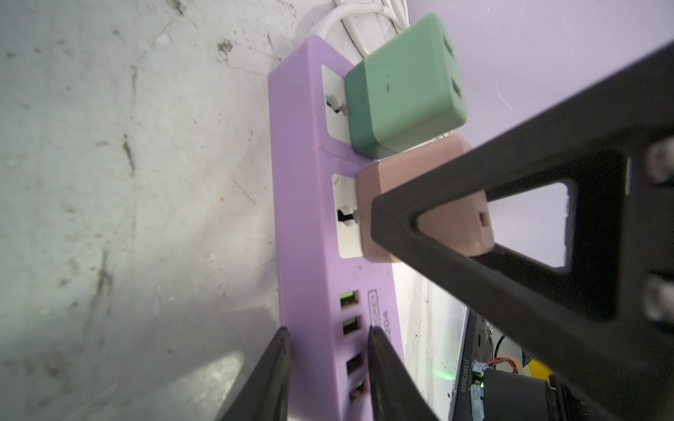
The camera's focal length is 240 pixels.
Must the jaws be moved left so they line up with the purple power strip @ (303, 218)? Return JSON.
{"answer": true}
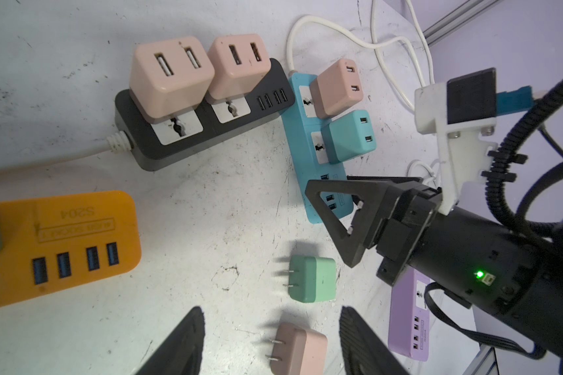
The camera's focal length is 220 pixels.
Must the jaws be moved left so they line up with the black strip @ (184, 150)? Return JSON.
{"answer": true}
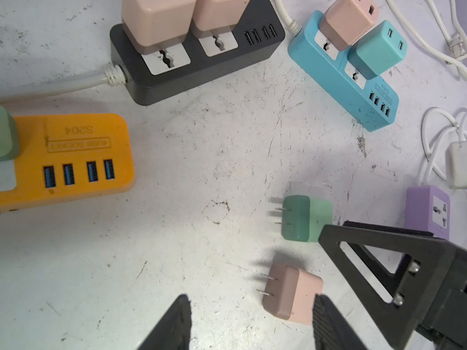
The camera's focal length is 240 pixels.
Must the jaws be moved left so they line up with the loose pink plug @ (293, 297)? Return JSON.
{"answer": false}
